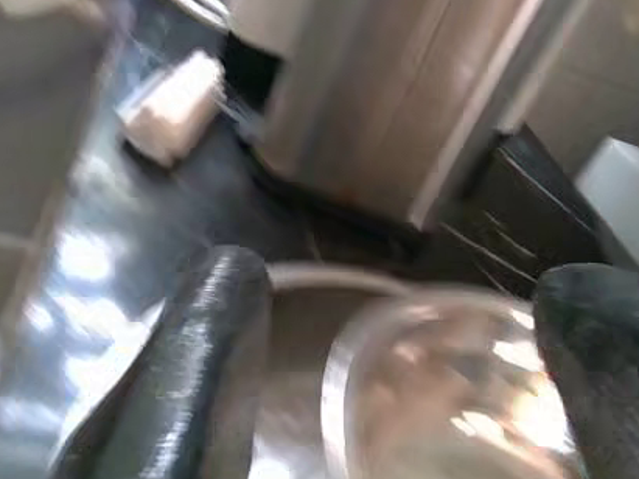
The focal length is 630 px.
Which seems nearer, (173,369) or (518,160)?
(173,369)

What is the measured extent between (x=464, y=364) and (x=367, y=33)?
0.511 feet

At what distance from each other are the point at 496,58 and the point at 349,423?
0.198m

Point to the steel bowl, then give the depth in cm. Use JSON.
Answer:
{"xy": [470, 476], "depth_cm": 20.5}

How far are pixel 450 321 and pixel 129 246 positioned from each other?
0.423 ft

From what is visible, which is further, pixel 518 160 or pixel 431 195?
pixel 518 160

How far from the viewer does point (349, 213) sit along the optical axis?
0.326 metres

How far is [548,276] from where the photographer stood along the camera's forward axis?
0.320 ft

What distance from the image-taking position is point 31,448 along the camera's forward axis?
168 millimetres

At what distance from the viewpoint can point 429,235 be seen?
0.343m

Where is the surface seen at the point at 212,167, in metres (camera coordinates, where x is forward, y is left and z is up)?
(0.315, 0.054, 0.036)

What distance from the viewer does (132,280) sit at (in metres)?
0.233

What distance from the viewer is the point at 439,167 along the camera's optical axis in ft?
1.048

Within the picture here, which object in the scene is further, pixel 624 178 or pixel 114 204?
pixel 624 178

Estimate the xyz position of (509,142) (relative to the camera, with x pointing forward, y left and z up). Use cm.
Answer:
(52.0, -15.7, 8.0)

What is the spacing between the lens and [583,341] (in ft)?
0.267

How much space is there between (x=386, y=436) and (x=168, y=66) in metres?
0.274

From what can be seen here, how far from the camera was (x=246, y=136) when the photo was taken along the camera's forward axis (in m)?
0.333
